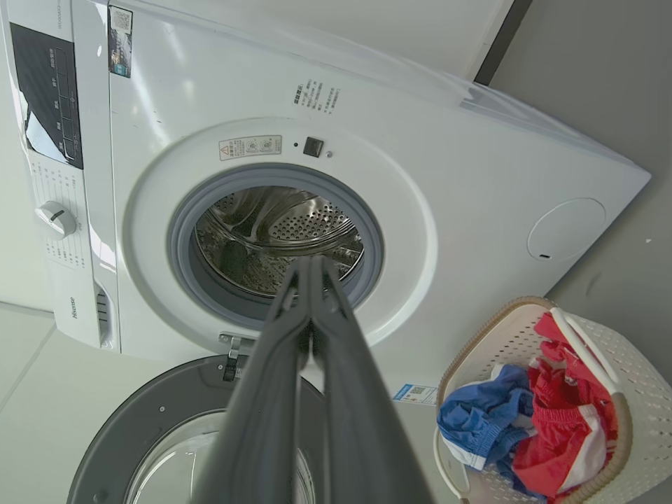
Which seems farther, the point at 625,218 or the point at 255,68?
the point at 625,218

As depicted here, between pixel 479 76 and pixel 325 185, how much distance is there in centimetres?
73.4

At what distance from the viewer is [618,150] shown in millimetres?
577

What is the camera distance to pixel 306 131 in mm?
426

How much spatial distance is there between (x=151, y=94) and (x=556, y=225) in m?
0.569

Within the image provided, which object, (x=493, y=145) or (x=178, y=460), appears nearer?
(x=493, y=145)

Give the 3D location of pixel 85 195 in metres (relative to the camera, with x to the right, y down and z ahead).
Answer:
(-0.349, -0.079, 0.445)

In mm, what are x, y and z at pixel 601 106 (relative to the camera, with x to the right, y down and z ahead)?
(463, -256, 623)

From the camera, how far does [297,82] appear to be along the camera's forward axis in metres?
0.373

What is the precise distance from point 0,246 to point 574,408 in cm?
170.9

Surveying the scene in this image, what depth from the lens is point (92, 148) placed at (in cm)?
40.4

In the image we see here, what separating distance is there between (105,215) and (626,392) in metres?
0.657

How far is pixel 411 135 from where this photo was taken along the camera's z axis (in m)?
0.422

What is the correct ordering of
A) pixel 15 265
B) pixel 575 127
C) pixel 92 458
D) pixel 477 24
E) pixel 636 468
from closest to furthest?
pixel 636 468 < pixel 92 458 < pixel 575 127 < pixel 477 24 < pixel 15 265

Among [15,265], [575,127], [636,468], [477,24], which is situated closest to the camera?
[636,468]

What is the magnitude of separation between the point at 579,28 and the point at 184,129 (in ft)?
2.595

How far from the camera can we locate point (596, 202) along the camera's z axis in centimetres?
50.8

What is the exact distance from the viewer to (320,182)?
1.545 ft

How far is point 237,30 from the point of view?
347 mm

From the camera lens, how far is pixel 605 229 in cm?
54.4

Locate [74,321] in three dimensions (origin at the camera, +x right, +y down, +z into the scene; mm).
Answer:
(-478, 128, 585)

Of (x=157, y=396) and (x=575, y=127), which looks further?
(x=575, y=127)

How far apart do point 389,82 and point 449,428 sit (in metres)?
0.508
